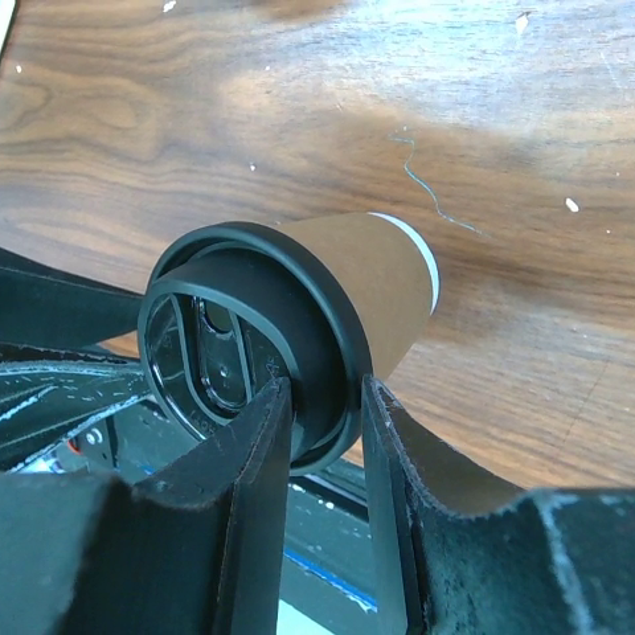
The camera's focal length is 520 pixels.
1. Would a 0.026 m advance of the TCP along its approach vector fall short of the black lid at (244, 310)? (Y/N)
N
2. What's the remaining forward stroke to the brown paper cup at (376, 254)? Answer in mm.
54 mm
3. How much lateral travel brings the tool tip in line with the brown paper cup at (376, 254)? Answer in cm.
Right 1.7 cm
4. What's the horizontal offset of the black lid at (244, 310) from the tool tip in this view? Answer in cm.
Left 2.3 cm
